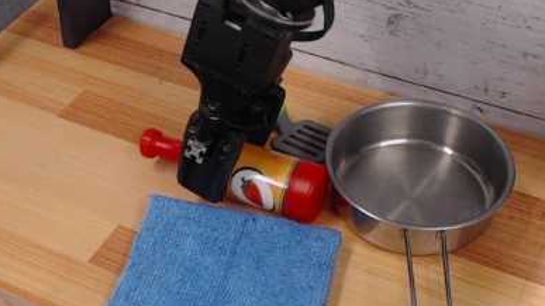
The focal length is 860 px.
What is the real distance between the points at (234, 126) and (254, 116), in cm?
5.5
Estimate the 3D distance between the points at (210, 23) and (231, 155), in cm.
6.7
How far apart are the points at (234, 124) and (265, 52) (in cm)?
3.9
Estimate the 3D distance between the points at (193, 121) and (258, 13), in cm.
6.3
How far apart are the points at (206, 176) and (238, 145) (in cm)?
3.3
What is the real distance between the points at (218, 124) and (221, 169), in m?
0.025
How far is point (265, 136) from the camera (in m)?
0.487
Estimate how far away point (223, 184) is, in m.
0.446
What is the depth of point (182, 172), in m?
0.453
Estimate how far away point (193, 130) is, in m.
0.433
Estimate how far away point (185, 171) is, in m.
0.455
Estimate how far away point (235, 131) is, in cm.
42.8
